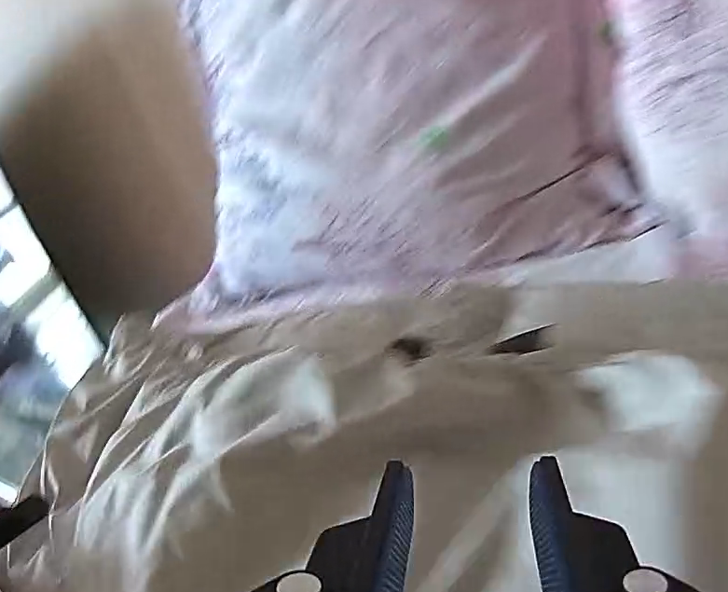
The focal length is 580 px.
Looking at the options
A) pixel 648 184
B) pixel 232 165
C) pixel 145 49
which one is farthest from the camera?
pixel 145 49

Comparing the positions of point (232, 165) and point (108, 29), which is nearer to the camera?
point (232, 165)

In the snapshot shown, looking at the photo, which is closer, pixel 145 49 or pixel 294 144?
pixel 294 144

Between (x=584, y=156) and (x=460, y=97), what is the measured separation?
0.108 metres

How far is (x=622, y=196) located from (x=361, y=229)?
211 mm

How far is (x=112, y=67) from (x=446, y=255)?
0.601m

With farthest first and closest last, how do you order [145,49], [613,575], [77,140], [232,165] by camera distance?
[77,140] → [145,49] → [232,165] → [613,575]

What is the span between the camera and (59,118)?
2.798 ft

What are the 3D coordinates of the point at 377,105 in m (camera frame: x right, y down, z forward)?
(0.007, -0.153, 0.449)

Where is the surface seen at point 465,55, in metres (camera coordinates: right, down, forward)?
(0.072, -0.188, 0.416)

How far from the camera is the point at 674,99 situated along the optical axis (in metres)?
0.318

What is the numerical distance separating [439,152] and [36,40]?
2.465 feet

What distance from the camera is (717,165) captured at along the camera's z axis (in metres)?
0.311

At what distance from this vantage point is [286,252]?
530mm

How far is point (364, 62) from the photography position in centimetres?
44.3

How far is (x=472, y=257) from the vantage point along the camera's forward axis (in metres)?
0.462

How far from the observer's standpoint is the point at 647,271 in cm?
37.5

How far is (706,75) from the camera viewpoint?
11.64 inches

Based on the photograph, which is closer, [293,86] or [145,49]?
[293,86]

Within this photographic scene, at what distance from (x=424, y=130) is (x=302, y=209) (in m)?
0.130

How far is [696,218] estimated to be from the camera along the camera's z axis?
1.102 ft

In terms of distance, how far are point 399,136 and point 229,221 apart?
0.203 metres

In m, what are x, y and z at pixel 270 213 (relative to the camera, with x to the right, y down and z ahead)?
(-0.087, -0.076, 0.526)
